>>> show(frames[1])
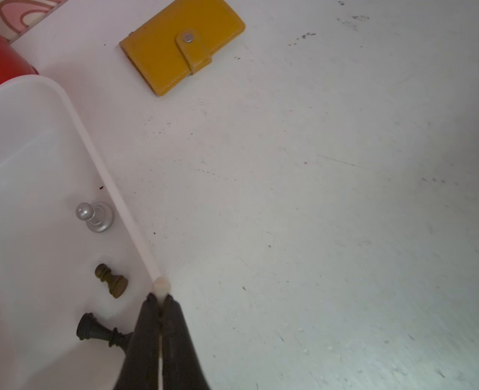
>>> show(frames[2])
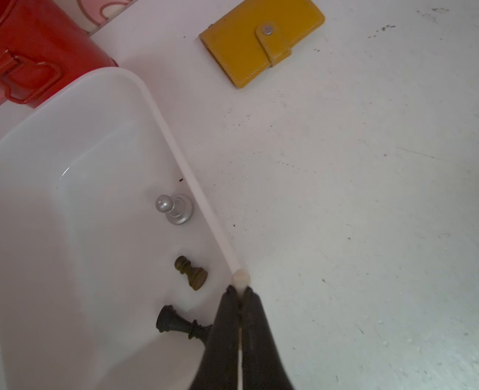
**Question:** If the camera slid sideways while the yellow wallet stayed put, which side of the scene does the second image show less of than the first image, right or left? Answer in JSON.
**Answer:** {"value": "right"}

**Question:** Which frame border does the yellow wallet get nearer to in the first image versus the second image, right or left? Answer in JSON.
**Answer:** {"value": "left"}

